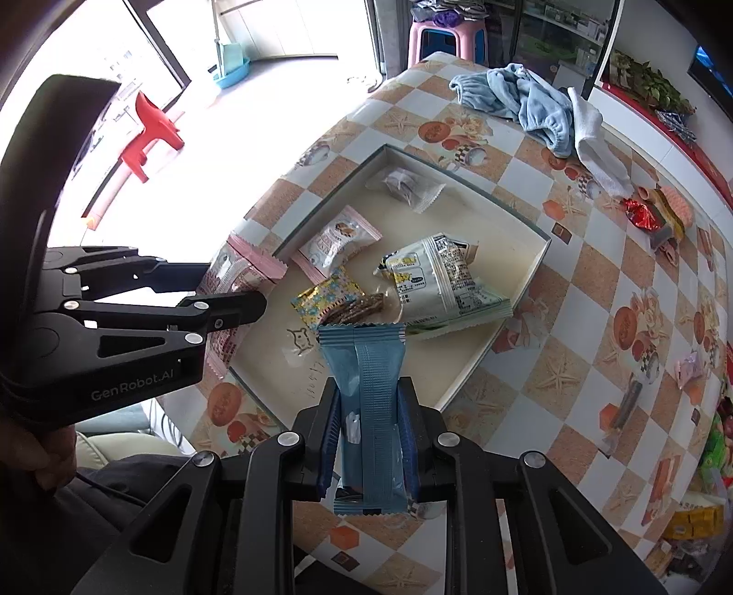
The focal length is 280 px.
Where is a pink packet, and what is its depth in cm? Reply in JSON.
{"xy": [347, 234], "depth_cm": 26.2}
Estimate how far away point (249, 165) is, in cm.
113.0
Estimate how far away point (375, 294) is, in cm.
25.3
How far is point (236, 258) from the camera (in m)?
0.15
